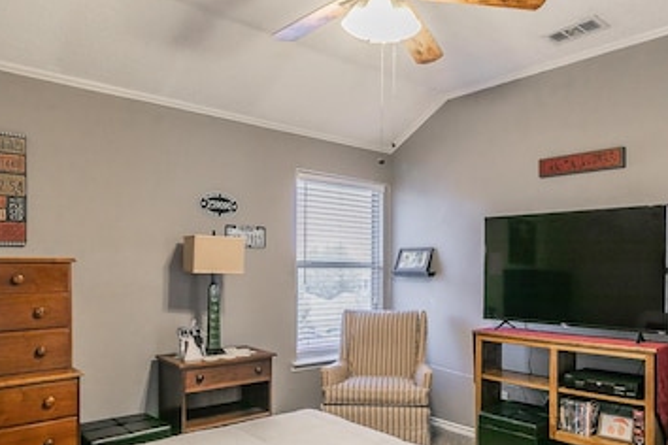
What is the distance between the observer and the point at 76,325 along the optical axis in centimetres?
359

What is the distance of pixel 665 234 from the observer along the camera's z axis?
2782mm

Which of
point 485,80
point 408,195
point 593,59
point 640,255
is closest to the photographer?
point 640,255

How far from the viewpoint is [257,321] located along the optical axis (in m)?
4.31

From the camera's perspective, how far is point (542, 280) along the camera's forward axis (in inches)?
134

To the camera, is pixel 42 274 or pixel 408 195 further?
pixel 408 195

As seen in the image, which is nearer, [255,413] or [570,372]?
[570,372]

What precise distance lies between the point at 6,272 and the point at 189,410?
1.48 meters

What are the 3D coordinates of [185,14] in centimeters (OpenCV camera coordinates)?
(-80, -116, 334)

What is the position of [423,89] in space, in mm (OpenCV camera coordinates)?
(750, -1063, 4422)

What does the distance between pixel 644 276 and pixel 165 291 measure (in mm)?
3105

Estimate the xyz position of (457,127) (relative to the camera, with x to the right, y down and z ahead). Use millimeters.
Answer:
(1033, -772, 4418)

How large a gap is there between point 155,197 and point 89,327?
94 centimetres

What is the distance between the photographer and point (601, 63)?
3.41 meters

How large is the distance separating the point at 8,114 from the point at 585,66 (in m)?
3.54

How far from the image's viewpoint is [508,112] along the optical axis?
4010 mm

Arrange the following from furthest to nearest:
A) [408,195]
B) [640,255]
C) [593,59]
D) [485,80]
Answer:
[408,195], [485,80], [593,59], [640,255]

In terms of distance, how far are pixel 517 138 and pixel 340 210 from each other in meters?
1.71

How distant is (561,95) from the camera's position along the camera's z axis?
143 inches

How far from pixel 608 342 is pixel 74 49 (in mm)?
3517

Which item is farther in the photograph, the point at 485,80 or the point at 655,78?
the point at 485,80

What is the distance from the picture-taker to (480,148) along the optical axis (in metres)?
4.21

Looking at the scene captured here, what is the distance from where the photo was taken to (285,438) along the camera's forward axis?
2.19 m
